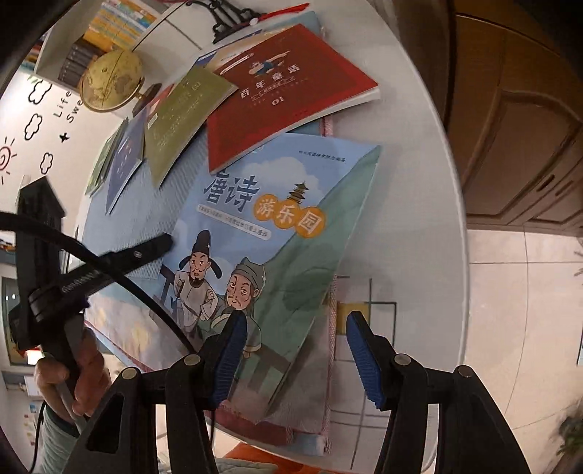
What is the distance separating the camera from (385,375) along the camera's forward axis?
69 mm

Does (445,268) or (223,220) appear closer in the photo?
(445,268)

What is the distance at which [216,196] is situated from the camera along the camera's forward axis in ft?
0.607

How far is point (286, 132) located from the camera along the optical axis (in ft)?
0.543

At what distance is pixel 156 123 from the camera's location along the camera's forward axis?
28.5cm

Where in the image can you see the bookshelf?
[106,32]

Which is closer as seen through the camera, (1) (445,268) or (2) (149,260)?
(1) (445,268)

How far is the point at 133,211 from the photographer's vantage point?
27.6 centimetres

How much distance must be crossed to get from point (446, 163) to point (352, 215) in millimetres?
80

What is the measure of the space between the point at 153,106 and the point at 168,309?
0.456m

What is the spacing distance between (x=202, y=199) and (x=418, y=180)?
0.180 meters

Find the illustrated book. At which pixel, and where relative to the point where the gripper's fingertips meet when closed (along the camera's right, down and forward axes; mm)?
(276, 233), offset (-12, -52, 23)

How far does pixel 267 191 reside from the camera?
0.528 feet

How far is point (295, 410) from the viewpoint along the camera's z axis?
13.4 centimetres

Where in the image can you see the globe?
[110, 80]

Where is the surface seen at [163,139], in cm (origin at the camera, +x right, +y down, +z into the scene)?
(-18.6, -16.9, 25.1)

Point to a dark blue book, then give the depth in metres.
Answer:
[121, 164], 0.357 metres

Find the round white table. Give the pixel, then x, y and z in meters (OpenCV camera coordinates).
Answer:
(411,182), at (0.078, -0.049, 0.126)

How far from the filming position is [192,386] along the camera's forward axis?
59mm

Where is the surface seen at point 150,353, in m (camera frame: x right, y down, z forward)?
(-0.176, 0.120, 0.217)

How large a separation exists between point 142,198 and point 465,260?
14.79 inches

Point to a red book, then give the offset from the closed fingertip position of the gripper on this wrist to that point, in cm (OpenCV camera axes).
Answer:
[287, 91], offset (-0.6, -19.2, 4.0)
